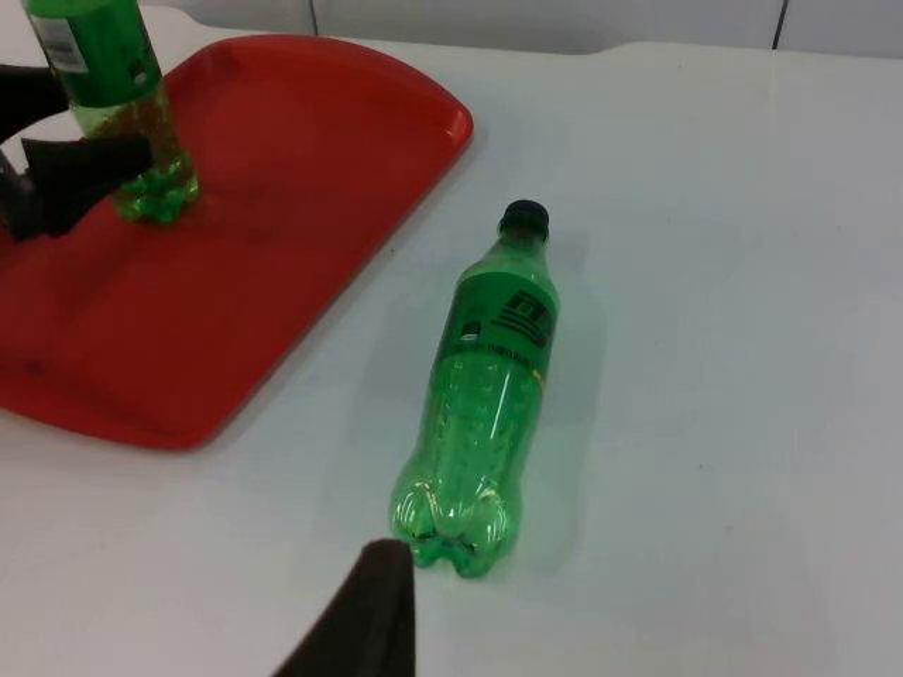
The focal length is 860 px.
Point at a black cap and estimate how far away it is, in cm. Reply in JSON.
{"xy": [525, 215], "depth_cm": 53.0}
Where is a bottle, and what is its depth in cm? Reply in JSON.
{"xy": [456, 497], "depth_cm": 40.0}
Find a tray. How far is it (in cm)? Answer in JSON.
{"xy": [143, 332], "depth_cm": 53.3}
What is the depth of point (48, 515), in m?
0.46
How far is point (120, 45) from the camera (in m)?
0.50
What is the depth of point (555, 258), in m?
0.56
